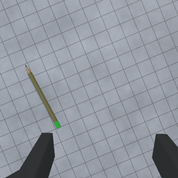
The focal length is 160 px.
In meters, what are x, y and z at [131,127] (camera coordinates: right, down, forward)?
(0.082, 0.075, 0.314)

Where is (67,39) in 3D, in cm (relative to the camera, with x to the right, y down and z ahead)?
(-4.1, -9.5, 31.6)

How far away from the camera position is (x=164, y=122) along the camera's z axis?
315mm

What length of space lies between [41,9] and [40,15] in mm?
10

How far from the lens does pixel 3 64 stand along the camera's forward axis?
1.027 ft

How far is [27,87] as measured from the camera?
313mm

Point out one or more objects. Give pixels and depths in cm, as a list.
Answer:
- pencil [43, 98]: 30.5 cm

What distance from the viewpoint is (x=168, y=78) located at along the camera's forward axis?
1.041ft

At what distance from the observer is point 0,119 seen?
31.0 centimetres

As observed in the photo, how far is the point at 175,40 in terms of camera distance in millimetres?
319

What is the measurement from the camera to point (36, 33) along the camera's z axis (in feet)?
1.03

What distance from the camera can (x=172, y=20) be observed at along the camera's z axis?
1.050ft

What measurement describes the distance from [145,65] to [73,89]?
0.15 meters

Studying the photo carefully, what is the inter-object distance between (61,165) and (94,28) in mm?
273

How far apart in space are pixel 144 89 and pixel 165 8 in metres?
0.16
